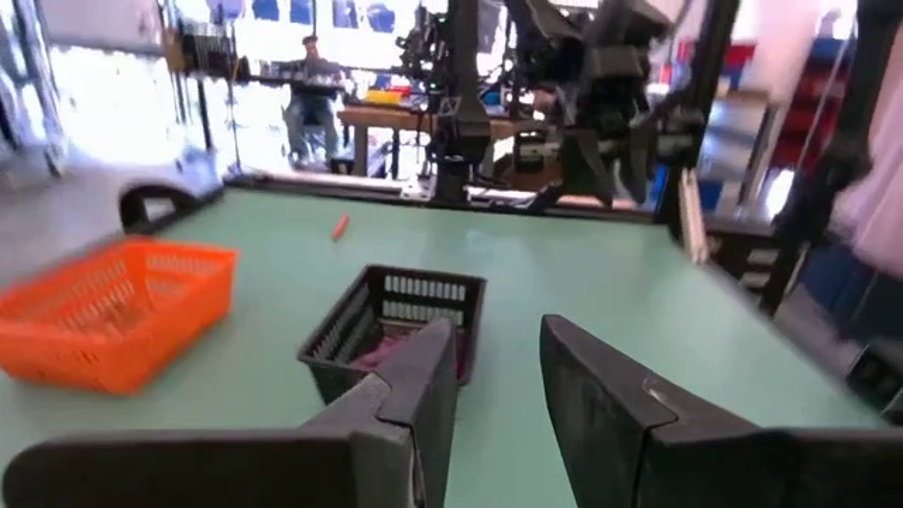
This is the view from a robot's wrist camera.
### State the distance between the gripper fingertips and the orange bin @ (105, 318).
428 millimetres

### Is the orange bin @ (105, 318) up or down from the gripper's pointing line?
down

